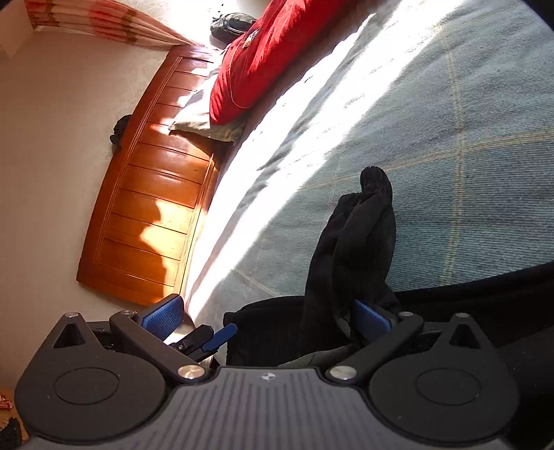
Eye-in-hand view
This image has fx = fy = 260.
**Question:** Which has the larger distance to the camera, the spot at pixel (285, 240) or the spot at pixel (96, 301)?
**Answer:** Comparing how far the spot at pixel (285, 240) and the spot at pixel (96, 301) are from the camera, the farther is the spot at pixel (96, 301).

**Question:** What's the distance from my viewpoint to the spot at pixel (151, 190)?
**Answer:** Measured from the camera, the spot at pixel (151, 190) is 1125mm away.

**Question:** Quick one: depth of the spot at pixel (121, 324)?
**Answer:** In this image, the depth of the spot at pixel (121, 324) is roughly 77mm.

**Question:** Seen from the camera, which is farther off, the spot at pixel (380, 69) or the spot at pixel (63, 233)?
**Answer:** Looking at the spot at pixel (380, 69) and the spot at pixel (63, 233), the one further back is the spot at pixel (63, 233).

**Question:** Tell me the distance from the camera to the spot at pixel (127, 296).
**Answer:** Looking through the camera, the spot at pixel (127, 296) is about 1051mm away.

